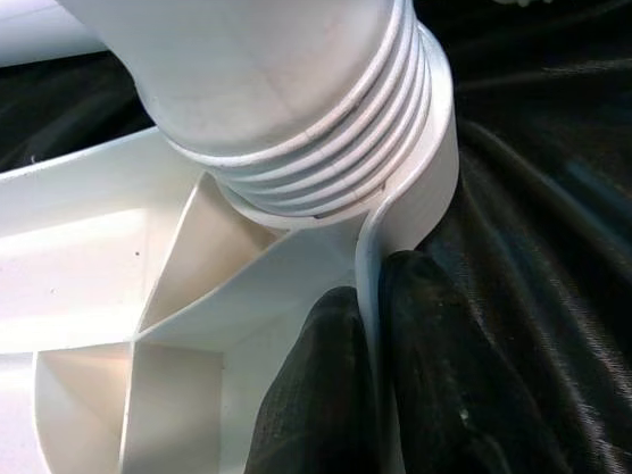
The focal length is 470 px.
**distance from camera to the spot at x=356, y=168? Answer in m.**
Maybe 0.082 m.

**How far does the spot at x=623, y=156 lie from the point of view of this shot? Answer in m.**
I'd estimate 0.115 m.

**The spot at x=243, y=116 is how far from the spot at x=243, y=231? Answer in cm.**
approx 6.1 cm

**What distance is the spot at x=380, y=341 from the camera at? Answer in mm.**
Maybe 79 mm.

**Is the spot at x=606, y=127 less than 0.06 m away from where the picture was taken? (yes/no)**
no

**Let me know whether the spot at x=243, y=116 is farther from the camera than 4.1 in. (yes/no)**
no

